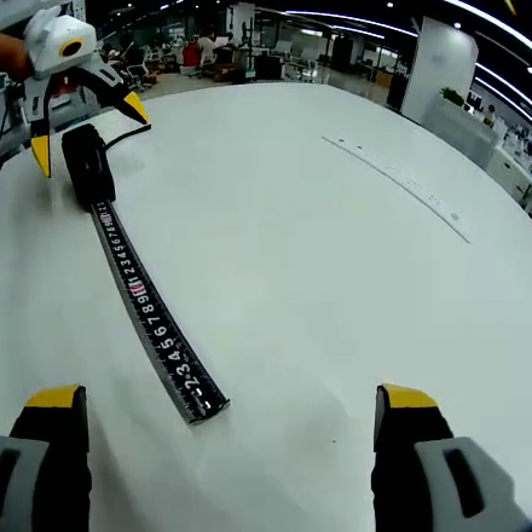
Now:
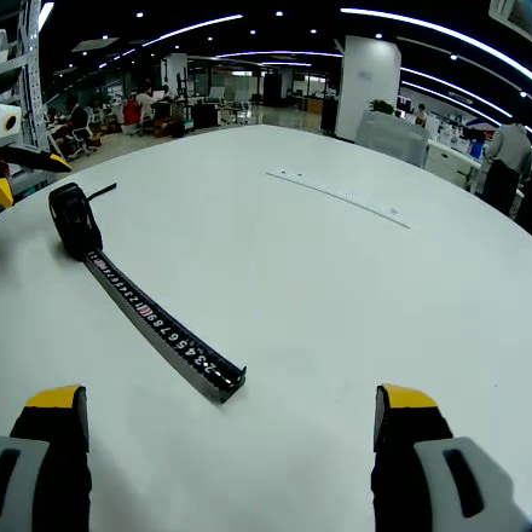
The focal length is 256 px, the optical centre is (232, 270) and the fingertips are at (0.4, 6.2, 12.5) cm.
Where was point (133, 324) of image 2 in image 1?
[123, 302]
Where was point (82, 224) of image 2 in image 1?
[94, 171]
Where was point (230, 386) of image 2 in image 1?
[207, 412]
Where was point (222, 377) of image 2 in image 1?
[202, 399]
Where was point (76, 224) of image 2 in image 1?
[87, 171]
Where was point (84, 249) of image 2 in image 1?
[93, 199]
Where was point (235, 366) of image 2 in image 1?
[219, 391]
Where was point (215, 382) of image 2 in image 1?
[191, 405]
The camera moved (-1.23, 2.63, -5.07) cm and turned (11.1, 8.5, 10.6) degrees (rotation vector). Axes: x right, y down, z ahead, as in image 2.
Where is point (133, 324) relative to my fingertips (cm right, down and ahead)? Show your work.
Same point in image 1: (123, 302)
Lens distortion: small
Corrected for the turn = (123, 302) rotated by (-11.1, -8.5, -10.6) degrees = (81, 385)
Shift in y = 385 - 324 = 61 px
Pixels from centre = 385 - 270 = 115 px
Depth = (focal length × move down - pixels from centre × move ahead) / shift = (256 × 2.63 - 115 × (-5.07)) / 61 = (673.28 - (-583.05)) / 61 = 1256.33 / 61 = 20.6 cm
Right of the camera ≈ -8.6 cm
Down from the camera ≈ 4.7 cm
From the fingertips = (right, down, depth) - fingertips = (-8.6, 4.7, 20.6) - (0.4, 6.2, 12.5) = (-9.0, -1.5, 8.1) cm
Between the fingers? no
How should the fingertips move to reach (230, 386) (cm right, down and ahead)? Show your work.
Same point in image 1: (207, 412)
Lens distortion: too large to triangulate
Depth by eye ≈ 15.5 cm
Right of the camera ≈ -0.1 cm
Down from the camera ≈ 7.6 cm
From the fingertips = (right, down, depth) - fingertips = (-0.1, 7.6, 15.5) - (0.4, 6.2, 12.5) = (-0.5, 1.4, 3.0) cm
Between the fingers? no
